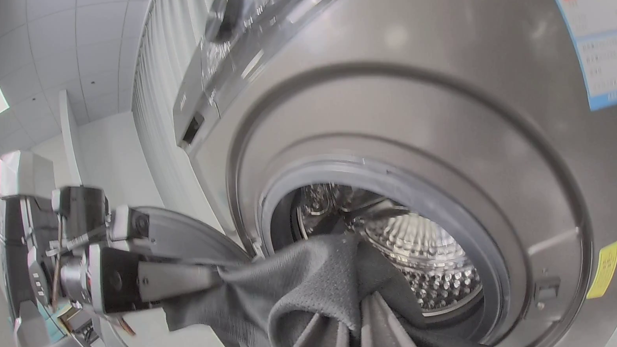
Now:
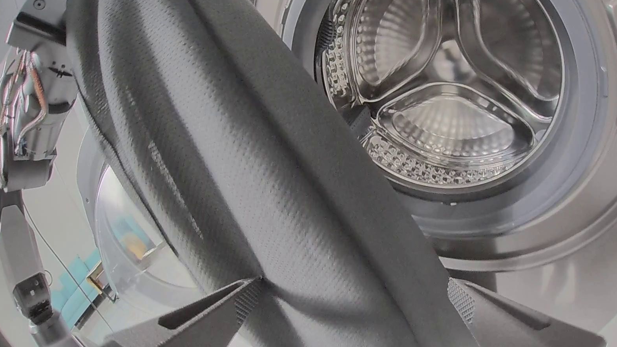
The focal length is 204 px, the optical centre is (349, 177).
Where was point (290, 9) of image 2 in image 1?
[267, 198]
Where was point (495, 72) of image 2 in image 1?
hidden
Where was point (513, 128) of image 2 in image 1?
hidden
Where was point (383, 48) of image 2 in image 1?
hidden
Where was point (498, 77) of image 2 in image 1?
hidden
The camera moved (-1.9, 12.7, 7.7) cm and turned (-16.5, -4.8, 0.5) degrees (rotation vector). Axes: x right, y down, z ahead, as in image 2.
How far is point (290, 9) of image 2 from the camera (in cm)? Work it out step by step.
Same point in image 1: (267, 198)
Lens distortion: too large to triangulate
Estimated depth ≈ 16.5 cm
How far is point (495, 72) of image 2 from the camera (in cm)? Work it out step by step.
Same point in image 1: hidden, so can't triangulate
Estimated depth ≈ 31.2 cm
